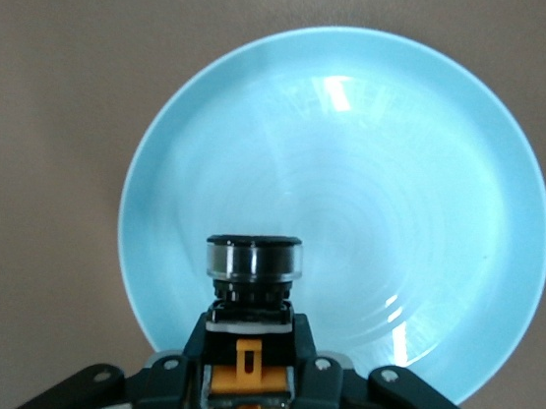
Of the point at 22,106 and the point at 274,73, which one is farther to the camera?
the point at 22,106

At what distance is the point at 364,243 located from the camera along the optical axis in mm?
183

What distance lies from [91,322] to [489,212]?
20.8 cm

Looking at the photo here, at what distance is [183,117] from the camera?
17.0 cm

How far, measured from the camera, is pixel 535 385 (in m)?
0.191

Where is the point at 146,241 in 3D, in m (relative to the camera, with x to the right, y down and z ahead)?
(-0.061, 0.018, 0.183)

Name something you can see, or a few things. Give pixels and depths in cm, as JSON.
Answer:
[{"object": "orange switch", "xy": [250, 358], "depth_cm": 13.0}, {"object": "round black cap", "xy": [252, 259], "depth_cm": 13.7}]

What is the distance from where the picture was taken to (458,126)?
0.166 m

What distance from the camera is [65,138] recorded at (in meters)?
0.189

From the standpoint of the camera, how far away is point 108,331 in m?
0.204

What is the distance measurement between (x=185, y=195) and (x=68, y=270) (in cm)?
7.8

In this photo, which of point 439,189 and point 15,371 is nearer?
point 439,189

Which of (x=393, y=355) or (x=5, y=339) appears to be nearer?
(x=393, y=355)

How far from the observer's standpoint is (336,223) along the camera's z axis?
7.17 inches

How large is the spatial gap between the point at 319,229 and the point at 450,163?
0.219 ft

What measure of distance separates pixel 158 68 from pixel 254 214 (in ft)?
0.271

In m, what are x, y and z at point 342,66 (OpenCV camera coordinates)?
(0.030, -0.060, 0.165)

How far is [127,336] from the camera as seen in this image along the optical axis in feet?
0.670
